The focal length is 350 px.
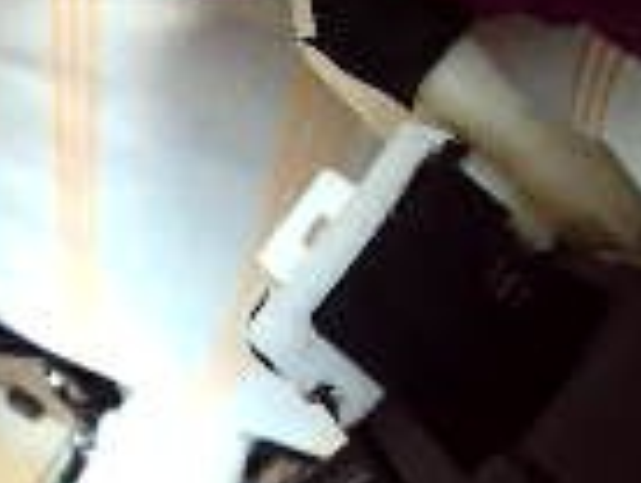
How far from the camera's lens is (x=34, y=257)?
0.348ft

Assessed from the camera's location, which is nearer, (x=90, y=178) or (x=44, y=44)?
(x=44, y=44)

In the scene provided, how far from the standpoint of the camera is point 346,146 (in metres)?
0.083

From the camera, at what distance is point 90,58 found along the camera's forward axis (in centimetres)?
6.7

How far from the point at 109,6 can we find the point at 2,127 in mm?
57

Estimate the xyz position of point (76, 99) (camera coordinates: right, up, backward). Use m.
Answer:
(-0.061, 0.039, -0.073)

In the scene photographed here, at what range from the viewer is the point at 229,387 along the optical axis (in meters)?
0.142

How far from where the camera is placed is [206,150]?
0.083 metres

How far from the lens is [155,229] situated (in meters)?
0.097

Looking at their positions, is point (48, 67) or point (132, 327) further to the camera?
point (132, 327)

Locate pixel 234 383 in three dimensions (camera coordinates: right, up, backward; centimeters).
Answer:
(-3.2, -5.9, -13.9)

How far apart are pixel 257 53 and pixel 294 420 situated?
0.472 ft

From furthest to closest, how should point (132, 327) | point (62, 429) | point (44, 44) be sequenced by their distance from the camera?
point (62, 429), point (132, 327), point (44, 44)

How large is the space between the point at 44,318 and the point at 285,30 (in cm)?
15.8

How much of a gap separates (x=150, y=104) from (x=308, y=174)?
0.139 ft

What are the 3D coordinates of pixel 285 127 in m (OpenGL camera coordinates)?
(-0.007, 0.026, -0.080)

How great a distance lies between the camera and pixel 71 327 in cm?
13.0

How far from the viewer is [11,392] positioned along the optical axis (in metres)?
1.947

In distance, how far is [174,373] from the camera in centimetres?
14.1

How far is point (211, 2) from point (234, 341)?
0.348ft

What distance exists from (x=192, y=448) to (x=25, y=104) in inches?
7.38

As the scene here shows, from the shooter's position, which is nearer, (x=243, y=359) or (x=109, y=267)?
(x=109, y=267)

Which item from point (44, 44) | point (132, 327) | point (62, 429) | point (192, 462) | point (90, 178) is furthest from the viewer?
point (62, 429)
